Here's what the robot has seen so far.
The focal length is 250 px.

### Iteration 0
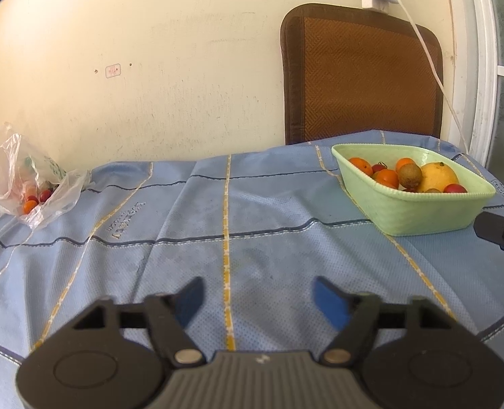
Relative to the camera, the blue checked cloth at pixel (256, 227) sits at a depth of 10 inches.

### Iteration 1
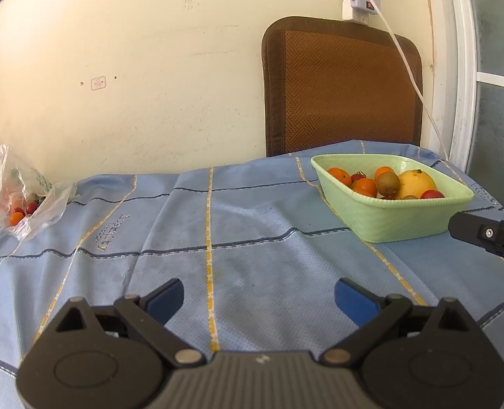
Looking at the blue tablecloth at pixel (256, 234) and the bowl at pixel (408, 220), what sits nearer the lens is the bowl.
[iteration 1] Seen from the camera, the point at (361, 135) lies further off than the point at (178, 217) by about 7 inches.
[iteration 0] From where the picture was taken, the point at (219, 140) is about 18 inches away.
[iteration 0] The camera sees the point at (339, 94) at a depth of 16 inches.
